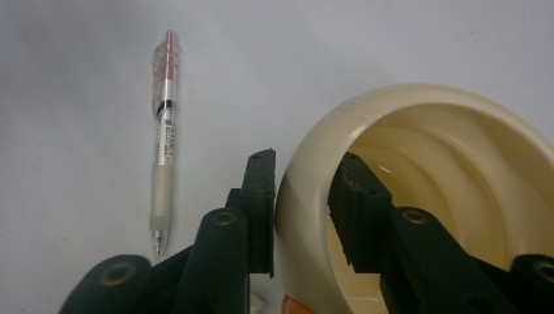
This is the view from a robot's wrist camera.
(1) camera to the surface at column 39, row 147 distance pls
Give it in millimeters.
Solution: 181
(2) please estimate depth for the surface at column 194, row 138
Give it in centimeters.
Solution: 18.7
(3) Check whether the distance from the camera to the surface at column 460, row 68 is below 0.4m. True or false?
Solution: true
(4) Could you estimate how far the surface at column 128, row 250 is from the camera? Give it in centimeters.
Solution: 16.9
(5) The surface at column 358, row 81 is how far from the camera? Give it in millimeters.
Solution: 201
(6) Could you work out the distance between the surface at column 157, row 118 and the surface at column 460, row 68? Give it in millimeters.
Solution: 217
